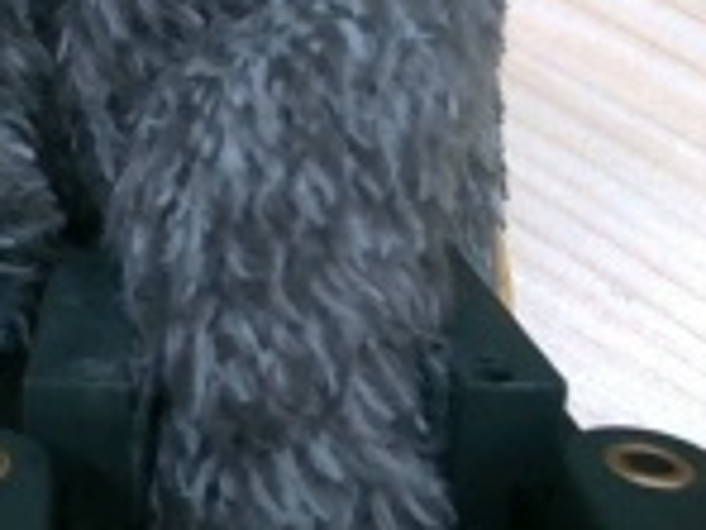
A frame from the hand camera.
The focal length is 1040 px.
Which is nearest the camera out of the surface at [651, 389] and the surface at [369, 183]?

the surface at [369, 183]

Looking at this photo, what's the depth of the surface at [469, 50]? Roughly is fine.

~9 cm

Is the surface at [245, 370] in excess of 5 cm from the lens?

yes

How far does the camera sit from the surface at [674, 69]? Roughly is fine.

~24 cm

Find the distance between the surface at [703, 293] and the camera. Roughly is fine.

~22 cm

Checking: how far is the surface at [674, 69] from the surface at [369, 183]? Roughly is fine.

~17 cm

So how far away from us is the surface at [512, 350] in this picture? Roughly is fine.

~8 cm

How far do you reckon the surface at [512, 350] is from the surface at [651, 389]? Roughly is fine.

~13 cm

